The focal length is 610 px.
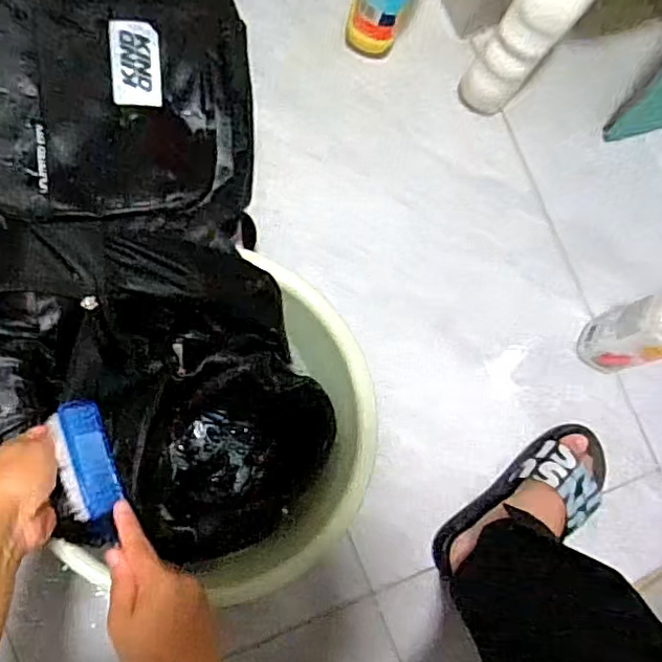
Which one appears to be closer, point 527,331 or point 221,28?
point 221,28

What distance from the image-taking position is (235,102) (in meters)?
0.767

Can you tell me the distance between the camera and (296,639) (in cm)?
68.8

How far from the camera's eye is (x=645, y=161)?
38.54 inches

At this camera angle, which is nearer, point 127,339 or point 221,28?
point 127,339

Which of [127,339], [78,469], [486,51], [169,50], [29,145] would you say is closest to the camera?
[78,469]

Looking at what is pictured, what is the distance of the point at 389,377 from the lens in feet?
2.615

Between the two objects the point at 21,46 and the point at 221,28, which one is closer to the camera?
the point at 21,46

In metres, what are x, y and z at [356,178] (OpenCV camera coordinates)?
(0.027, -0.193, 0.867)

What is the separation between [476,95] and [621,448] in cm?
50.0

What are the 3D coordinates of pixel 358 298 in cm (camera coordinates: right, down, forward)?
(3.0, -3.5, 80.0)

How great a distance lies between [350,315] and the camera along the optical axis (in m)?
0.796

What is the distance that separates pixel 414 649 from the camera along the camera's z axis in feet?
2.303

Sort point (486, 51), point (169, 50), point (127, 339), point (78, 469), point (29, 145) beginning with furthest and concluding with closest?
point (486, 51) → point (169, 50) → point (29, 145) → point (127, 339) → point (78, 469)

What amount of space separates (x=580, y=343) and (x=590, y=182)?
261 millimetres

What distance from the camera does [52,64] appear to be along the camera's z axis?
2.313ft

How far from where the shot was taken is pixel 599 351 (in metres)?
0.850

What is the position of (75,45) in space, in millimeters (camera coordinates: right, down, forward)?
(-294, -318, 719)

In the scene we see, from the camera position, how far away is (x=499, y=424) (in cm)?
81.5

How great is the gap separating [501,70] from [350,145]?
193 mm

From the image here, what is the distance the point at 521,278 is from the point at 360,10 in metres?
0.384

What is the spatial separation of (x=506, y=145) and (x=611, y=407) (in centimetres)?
37.8

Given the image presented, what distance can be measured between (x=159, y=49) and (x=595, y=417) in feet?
2.324
